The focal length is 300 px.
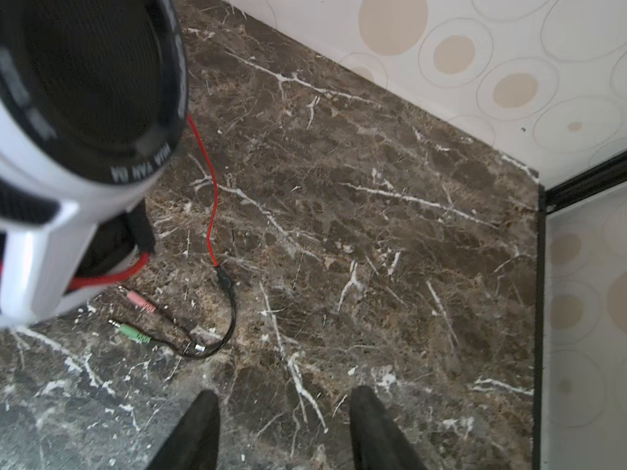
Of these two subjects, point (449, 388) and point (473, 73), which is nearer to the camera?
point (449, 388)

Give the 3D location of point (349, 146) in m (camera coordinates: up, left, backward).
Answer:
(0.134, -0.056, -0.497)

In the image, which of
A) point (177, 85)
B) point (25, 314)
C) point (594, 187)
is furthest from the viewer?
point (594, 187)

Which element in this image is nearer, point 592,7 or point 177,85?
point 177,85

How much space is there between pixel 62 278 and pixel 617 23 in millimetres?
612

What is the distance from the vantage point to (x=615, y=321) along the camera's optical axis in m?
0.470

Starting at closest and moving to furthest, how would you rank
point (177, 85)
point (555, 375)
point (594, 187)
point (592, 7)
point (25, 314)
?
point (25, 314), point (177, 85), point (592, 7), point (555, 375), point (594, 187)

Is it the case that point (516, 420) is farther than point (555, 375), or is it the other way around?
point (555, 375)

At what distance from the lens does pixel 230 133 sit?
43.8 cm

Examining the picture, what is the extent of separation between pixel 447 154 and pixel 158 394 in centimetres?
54.8

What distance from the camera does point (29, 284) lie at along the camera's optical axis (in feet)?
0.265

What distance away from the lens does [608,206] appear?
0.552m

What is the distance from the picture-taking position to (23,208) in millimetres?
71

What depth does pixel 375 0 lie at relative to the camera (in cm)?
46.7

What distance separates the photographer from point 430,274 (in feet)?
1.510

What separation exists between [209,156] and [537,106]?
20.53 inches

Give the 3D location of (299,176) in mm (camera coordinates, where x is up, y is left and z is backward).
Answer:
(81, 22, -449)

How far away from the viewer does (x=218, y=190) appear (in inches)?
15.82

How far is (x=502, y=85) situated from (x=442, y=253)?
0.273m

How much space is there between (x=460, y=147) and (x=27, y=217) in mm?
618

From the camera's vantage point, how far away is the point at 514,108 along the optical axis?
532 millimetres

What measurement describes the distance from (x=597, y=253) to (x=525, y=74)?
0.291m

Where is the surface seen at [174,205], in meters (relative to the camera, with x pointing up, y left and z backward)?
(0.036, 0.180, -0.376)
